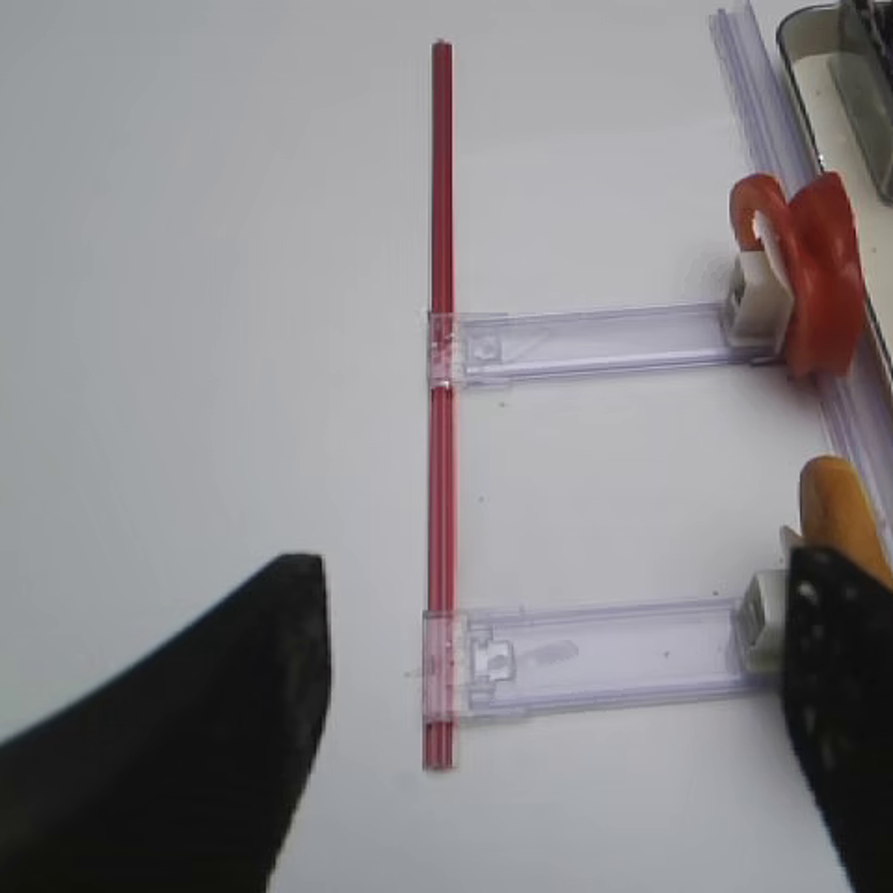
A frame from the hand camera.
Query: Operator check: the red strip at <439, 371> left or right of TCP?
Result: left
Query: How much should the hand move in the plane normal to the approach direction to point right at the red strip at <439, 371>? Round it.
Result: left by 2 in, down by 2 in
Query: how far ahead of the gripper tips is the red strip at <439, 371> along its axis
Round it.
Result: 9 in
